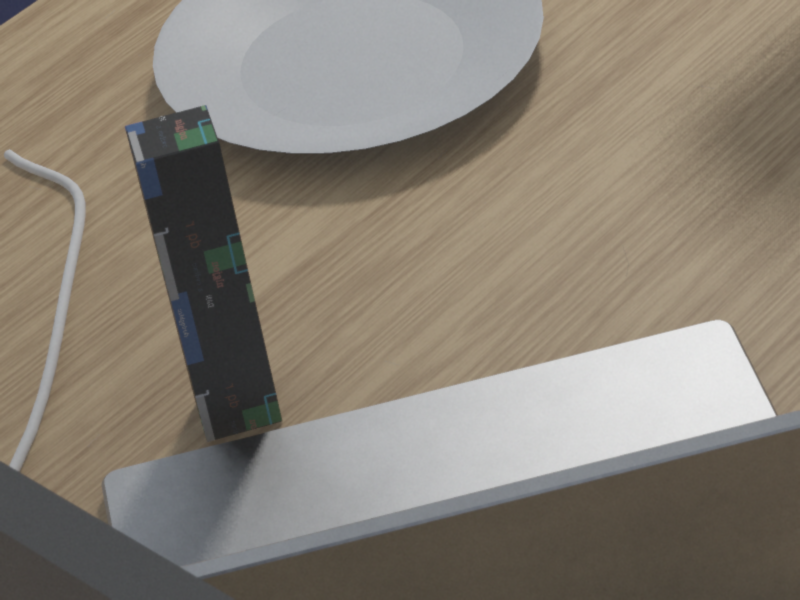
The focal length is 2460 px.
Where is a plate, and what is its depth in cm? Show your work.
Location: (339, 66)
Opposite edges: (155, 76), (514, 76)
Apparent size = 514 - 155 = 359 px
True size ≈ 23.4 cm
Distance = focal length * true size / apparent size = 2460 * 23.4 / 359 = 160.3 cm
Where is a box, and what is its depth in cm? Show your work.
Location: (205, 270)
Opposite edges: (165, 284), (246, 263)
Apparent size = sqrt((246 - 165)^2 + (284 - 263)^2) = 84 px
True size ≈ 4.4 cm
Distance = focal length * true size / apparent size = 2460 * 4.4 / 84 = 128.9 cm
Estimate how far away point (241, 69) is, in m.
1.610
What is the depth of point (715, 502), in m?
1.022
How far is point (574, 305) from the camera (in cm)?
139.5
